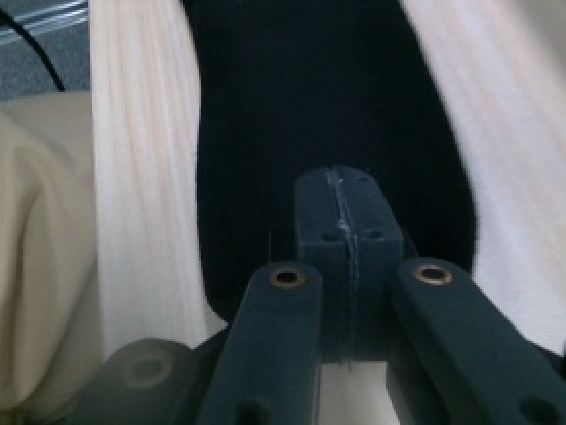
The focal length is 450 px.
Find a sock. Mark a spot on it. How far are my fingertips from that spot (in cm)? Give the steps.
Where the fingertips would meet: at (327, 204), depth ≈ 11.2 cm
Sock: at (300, 56), depth ≈ 16.6 cm
Ahead = object depth - fingertip depth = 16.6 - 11.2 = 5.4 cm
Right of the fingertips ≈ -0.6 cm
Down from the fingertips ≈ -5.2 cm
Total distance = sqrt(ahead^2 + right^2 + down^2) = sqrt(5.4^2 + (-0.6)^2 + (-5.2)^2) = 7.5 cm
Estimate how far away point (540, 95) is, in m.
0.154
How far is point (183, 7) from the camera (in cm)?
19.3
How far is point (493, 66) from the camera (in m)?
0.162
